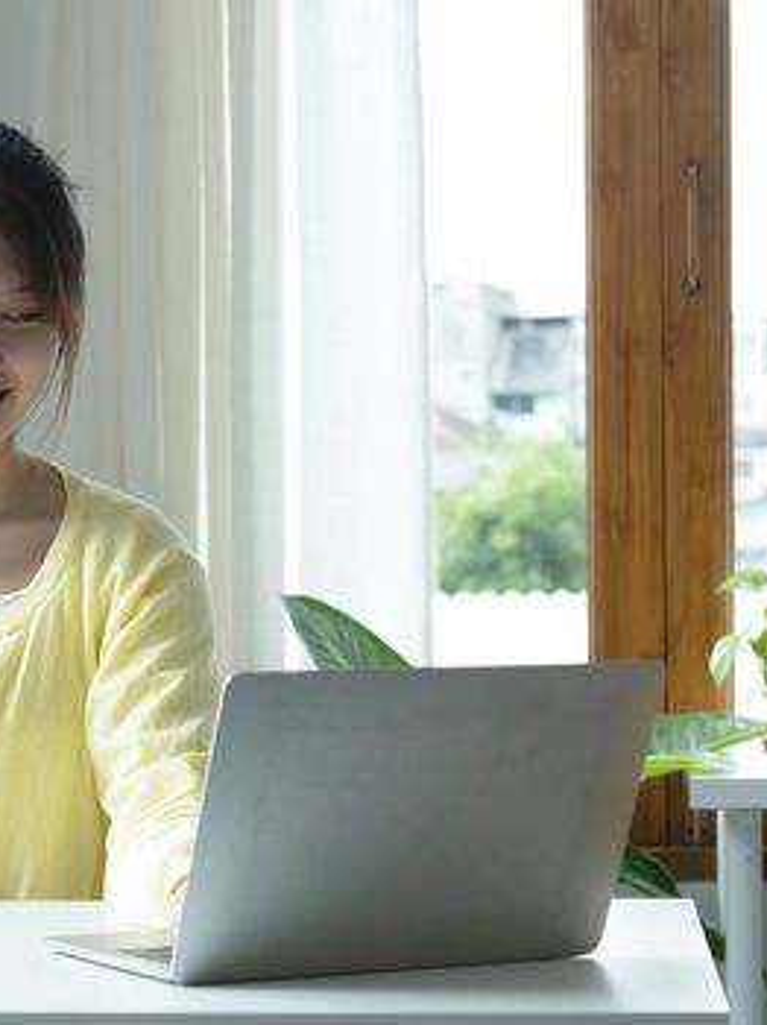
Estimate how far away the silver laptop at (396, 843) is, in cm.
164.6
